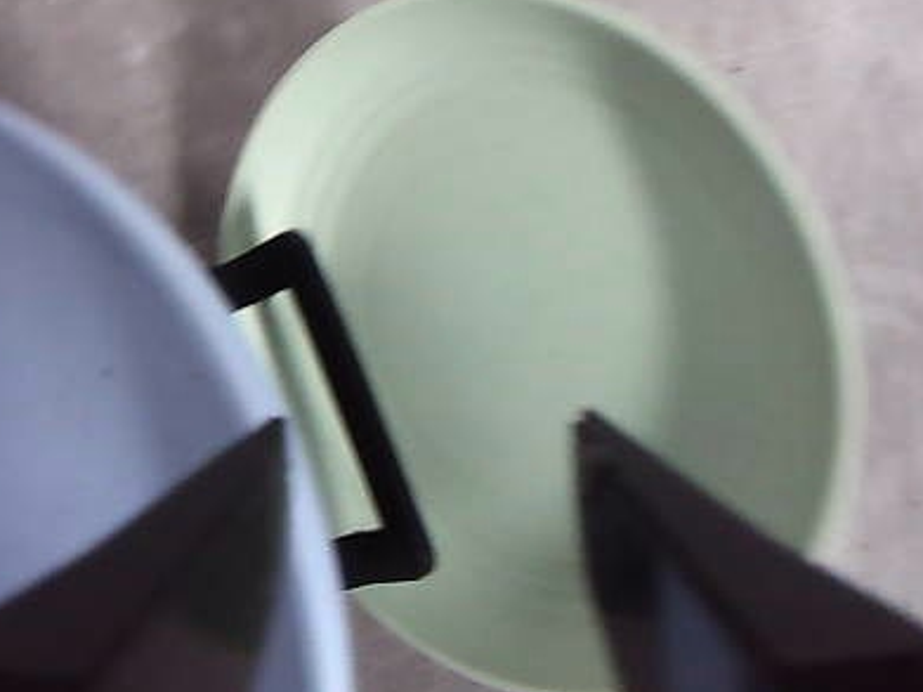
How far ahead of the fingertips is the green plate @ x=553, y=225, measured along the gripper's pointing direction? I need it in meters.
Answer:
~0.186 metres
L/R offset to the green plate @ x=553, y=225 from the tips? I need it in meters.
Answer:
right by 0.034 metres
